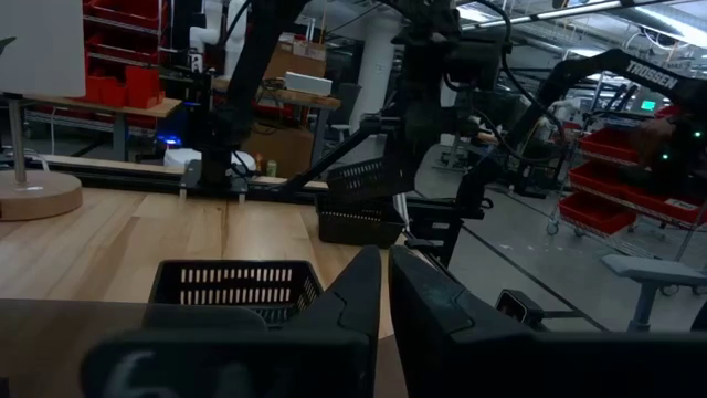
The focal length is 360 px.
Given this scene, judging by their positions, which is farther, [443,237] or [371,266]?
[443,237]

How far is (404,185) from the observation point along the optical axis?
568 millimetres

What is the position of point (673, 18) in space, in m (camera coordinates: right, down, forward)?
(3.270, -1.900, 3.662)

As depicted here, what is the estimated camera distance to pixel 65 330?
251mm

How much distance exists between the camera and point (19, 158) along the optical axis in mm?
530

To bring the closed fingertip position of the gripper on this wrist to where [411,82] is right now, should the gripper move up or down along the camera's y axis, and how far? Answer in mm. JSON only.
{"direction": "up", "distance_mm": 191}

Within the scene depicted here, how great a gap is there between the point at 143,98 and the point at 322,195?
2140 millimetres

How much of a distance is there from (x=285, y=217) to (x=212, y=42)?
2.334 metres

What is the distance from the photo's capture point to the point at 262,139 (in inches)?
97.87

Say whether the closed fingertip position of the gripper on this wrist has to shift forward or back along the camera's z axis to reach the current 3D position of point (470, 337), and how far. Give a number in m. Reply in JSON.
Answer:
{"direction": "back", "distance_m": 0.052}

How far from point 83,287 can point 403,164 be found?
435mm

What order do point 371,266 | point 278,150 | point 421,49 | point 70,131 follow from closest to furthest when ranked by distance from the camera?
point 371,266 < point 421,49 < point 278,150 < point 70,131

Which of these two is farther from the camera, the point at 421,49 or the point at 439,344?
the point at 421,49

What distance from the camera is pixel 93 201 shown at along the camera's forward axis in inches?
23.66

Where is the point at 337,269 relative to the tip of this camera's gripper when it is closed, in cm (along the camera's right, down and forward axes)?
(-3.8, 8.0, 42.3)

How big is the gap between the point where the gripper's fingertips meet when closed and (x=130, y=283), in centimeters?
40.9

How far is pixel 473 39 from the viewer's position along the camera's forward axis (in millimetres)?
474

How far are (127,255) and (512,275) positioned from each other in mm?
2322

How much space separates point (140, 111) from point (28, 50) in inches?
81.45

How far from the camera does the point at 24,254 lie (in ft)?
1.396

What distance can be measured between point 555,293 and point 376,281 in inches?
98.92

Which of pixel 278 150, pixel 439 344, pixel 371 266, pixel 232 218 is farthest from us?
pixel 278 150

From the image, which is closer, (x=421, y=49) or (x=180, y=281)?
(x=180, y=281)

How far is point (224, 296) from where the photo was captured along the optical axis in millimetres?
387

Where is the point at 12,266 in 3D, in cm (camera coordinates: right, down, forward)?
(-38.9, 7.3, 40.1)

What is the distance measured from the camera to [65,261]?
427mm

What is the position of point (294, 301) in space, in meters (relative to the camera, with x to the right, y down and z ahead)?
(-0.072, 0.115, 0.415)
